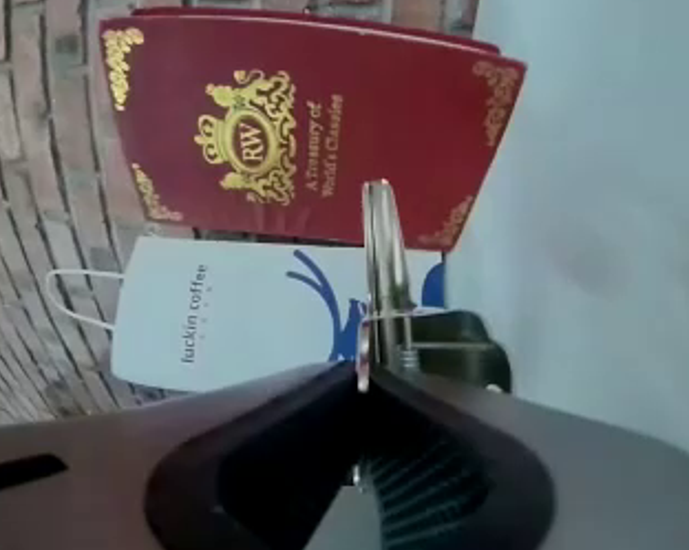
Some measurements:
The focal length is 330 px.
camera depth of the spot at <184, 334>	10.1 in
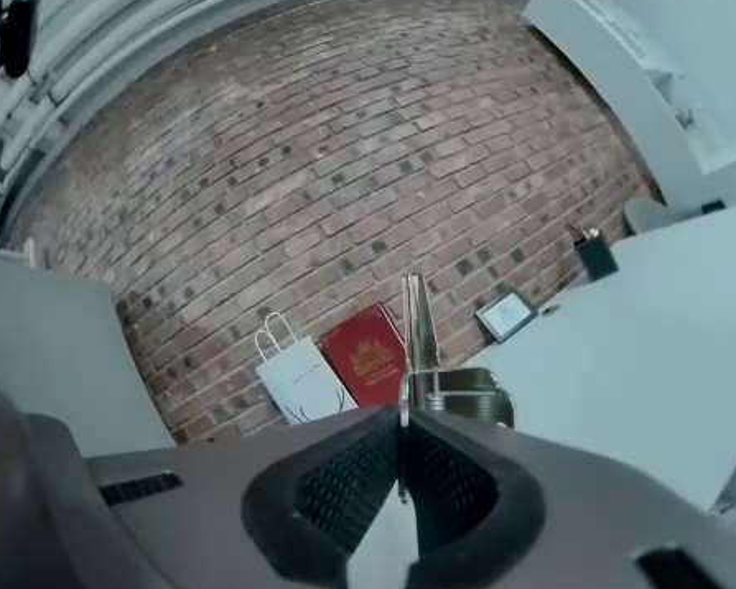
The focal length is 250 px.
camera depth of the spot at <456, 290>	26.1 in
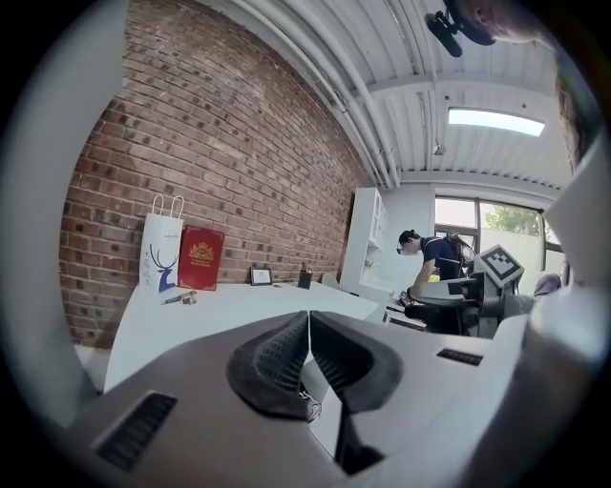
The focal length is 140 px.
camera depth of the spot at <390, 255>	93.1 in
